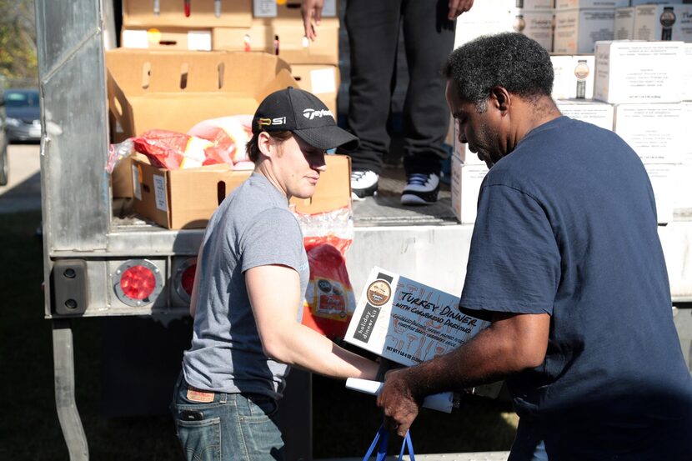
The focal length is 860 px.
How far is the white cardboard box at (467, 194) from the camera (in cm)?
311.3
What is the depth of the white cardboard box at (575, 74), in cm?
347.3
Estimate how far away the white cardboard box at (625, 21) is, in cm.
388.7
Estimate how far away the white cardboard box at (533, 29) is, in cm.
420.7
